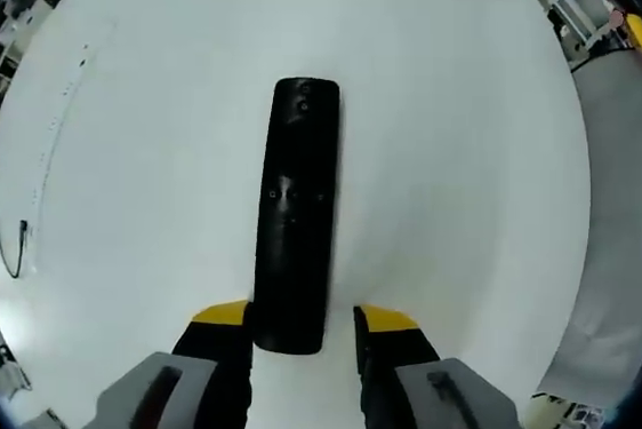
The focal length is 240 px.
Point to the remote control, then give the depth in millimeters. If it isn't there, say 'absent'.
[296, 216], 107mm
